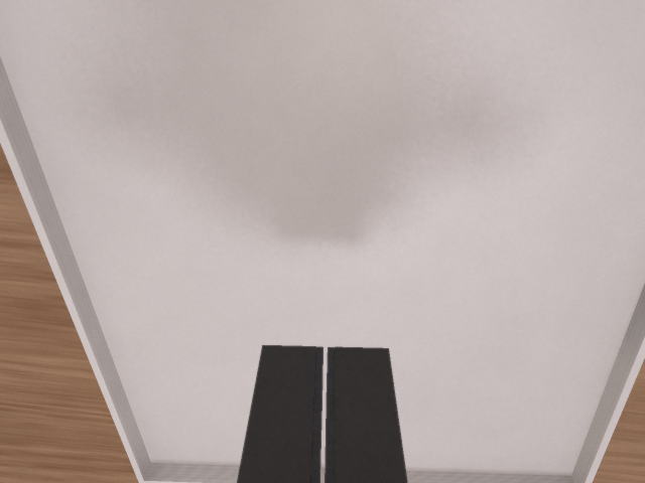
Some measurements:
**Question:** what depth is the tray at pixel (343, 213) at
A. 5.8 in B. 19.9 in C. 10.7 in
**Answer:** A.

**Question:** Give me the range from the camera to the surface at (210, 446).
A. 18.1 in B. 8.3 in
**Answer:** B.

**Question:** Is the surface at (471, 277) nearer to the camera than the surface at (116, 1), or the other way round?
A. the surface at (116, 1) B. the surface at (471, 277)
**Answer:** A.

